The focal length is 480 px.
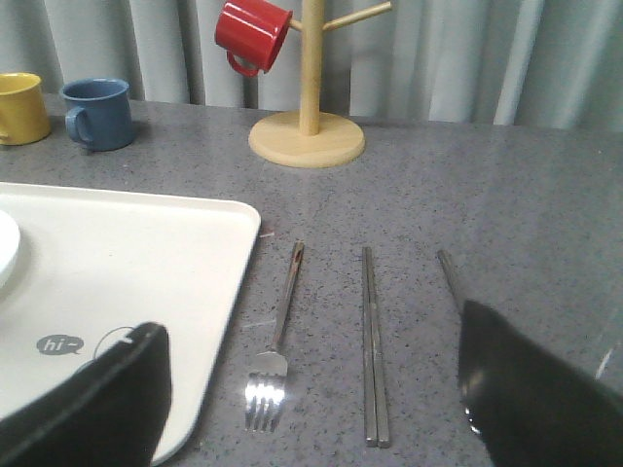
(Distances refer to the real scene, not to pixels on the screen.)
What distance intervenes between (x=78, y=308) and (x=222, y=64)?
44.0 cm

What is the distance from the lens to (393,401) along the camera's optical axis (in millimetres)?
306

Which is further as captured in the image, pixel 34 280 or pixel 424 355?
pixel 34 280

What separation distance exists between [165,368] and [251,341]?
9.28 inches

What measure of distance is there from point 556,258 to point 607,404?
1.299 feet

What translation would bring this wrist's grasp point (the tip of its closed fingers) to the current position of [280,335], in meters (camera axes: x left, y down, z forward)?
(0.023, 0.050, 0.231)

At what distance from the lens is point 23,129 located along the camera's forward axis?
1.906 ft

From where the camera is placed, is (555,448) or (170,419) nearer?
(555,448)

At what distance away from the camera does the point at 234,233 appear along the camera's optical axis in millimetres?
445

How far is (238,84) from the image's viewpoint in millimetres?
705

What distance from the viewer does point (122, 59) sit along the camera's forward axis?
2.355 feet

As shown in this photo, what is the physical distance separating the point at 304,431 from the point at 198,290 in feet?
0.47

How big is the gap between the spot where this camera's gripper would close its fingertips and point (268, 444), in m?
0.19

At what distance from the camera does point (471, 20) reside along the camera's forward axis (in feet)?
1.97

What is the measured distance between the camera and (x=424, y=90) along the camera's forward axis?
0.68 meters

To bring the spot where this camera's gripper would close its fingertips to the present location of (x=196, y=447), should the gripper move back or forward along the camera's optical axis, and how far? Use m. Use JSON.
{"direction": "forward", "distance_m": 0.161}

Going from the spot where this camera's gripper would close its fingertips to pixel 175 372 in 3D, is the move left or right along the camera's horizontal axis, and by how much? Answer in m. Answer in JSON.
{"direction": "left", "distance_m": 0.090}

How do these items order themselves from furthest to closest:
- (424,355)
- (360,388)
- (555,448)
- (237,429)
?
(424,355)
(360,388)
(237,429)
(555,448)

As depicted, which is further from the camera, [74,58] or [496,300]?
[74,58]

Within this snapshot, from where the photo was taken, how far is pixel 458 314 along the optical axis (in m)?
0.37

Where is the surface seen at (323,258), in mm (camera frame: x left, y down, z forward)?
(-13, 32, 421)

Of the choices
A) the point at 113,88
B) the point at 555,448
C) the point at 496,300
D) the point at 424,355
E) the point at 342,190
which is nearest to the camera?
the point at 555,448

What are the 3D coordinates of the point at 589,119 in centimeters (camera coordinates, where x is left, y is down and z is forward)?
(-39.1, -14.3, 67.3)

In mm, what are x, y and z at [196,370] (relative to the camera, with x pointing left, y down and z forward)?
(75, 98, 319)

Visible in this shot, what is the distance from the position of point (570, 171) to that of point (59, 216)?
21.92 inches

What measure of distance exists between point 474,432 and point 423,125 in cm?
46.2

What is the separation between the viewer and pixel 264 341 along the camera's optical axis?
0.34 metres
